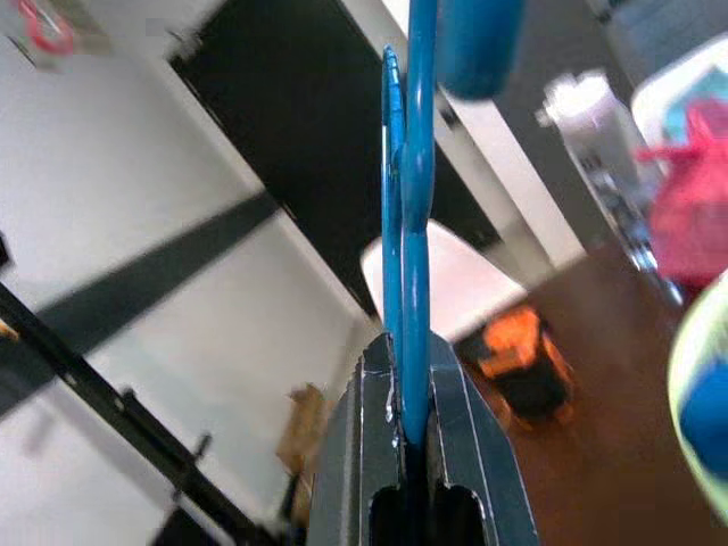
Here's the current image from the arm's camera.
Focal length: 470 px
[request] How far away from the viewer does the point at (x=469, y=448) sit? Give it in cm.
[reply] 7.0 centimeters.
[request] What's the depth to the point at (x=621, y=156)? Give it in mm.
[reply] Maybe 491 millimeters.
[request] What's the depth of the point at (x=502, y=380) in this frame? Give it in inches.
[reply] It's about 17.0 inches away.
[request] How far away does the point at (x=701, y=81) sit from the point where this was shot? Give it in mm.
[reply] The point at (x=701, y=81) sits about 958 millimeters away.
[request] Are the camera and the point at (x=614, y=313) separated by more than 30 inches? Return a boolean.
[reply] false
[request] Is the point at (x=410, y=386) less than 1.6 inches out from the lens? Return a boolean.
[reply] false
